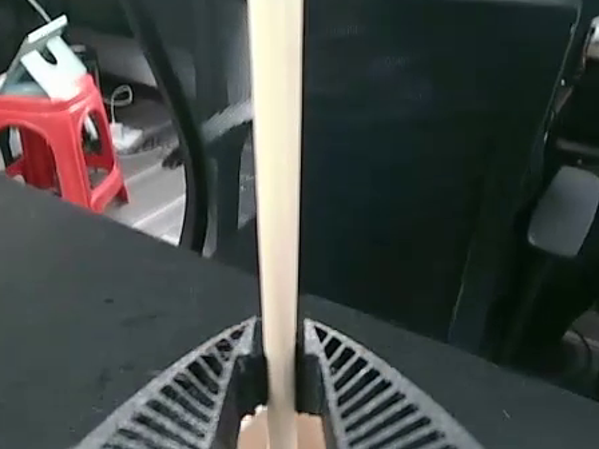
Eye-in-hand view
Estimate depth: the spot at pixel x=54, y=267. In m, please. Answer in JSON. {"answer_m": 0.46}
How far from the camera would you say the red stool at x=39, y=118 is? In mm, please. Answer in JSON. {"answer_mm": 1320}
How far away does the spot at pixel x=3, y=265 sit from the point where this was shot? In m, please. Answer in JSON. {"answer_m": 0.46}
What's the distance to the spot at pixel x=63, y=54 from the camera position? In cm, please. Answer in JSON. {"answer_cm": 140}
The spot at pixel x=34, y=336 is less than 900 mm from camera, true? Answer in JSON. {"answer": true}
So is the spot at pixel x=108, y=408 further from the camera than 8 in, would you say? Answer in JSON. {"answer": true}
